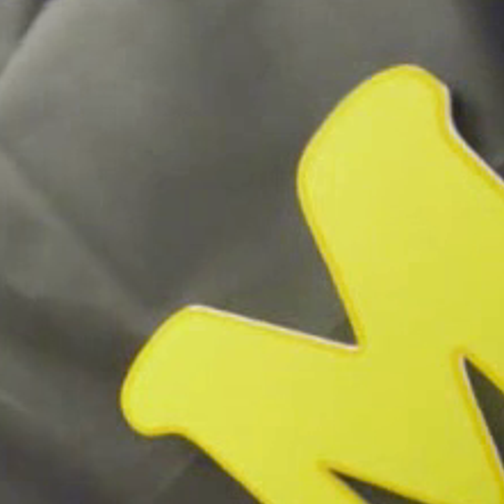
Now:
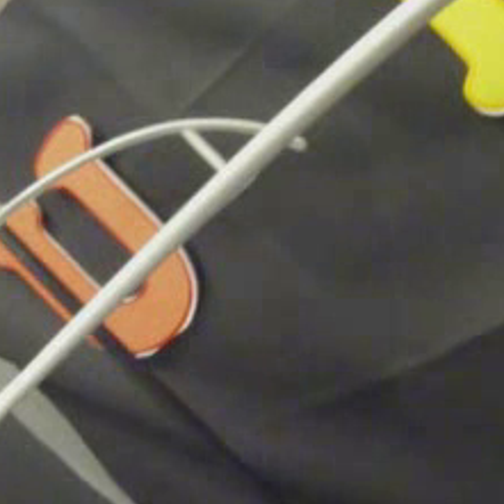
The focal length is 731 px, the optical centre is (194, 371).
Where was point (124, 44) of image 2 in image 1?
[3, 499]
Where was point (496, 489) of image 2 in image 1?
out of view
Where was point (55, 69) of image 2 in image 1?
out of view
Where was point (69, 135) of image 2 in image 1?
out of view
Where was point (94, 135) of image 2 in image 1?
out of view
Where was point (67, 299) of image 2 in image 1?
out of view
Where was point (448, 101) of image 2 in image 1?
out of view
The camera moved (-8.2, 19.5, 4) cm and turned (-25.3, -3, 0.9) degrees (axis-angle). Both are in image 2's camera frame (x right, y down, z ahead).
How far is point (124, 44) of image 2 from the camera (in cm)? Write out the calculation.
In image 1: (3, 499)
Lens distortion: too large to triangulate
Estimated depth ≈ 64.3 cm
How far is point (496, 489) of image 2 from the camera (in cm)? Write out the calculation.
In image 1: out of view, so can't triangulate
Estimated depth ≈ 74.3 cm
